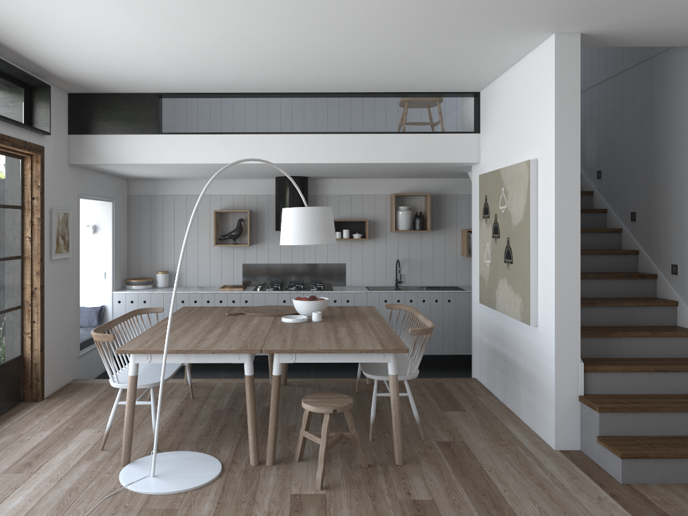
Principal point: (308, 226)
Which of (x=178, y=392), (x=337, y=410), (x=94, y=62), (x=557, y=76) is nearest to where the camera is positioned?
(x=337, y=410)

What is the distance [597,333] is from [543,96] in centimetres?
177

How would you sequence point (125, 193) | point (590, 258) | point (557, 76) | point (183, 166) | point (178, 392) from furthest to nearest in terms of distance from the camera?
point (125, 193) → point (183, 166) → point (178, 392) → point (590, 258) → point (557, 76)

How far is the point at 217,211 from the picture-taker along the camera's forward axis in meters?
7.42

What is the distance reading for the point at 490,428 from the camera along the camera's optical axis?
4.48 metres

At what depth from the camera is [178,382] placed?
5833mm

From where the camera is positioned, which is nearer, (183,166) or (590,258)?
(590,258)

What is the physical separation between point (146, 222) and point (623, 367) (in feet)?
18.7

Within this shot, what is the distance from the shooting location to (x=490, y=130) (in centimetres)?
550

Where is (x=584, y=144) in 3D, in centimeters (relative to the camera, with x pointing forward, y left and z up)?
(621, -288, 86)

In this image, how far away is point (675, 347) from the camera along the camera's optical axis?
4.35m

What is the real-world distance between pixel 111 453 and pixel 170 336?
855 mm

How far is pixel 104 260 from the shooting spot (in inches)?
282

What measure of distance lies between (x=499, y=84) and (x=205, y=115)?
279 centimetres

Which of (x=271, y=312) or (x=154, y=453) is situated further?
(x=271, y=312)

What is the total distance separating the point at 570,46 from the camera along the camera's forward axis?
4.05 m

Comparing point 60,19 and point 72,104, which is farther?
point 72,104

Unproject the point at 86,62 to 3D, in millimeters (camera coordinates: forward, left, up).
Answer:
(4746, 1790, 1306)

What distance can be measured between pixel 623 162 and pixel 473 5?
280 cm

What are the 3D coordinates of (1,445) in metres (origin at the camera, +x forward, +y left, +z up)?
(4.16, 2.16, -1.54)

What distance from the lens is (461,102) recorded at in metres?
5.90

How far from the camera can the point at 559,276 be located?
4.05 meters

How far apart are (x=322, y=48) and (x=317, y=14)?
28.0 inches
